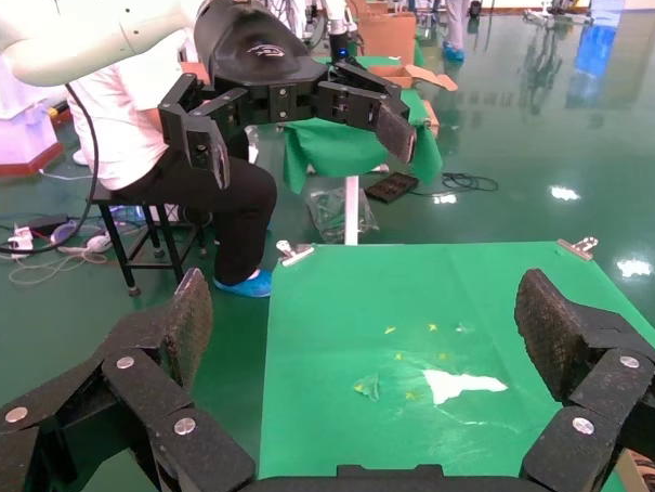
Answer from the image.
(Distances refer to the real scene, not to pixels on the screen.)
The segment joining the spot at pixel (69, 460) and the spot at pixel (149, 412) has a length of 0.9 inches.
Going straight from the spot at pixel (8, 423) to the spot at pixel (87, 388) covers 0.6 inches.
In camera coordinates, the spot at pixel (149, 412) has a depth of 3.3 inches.
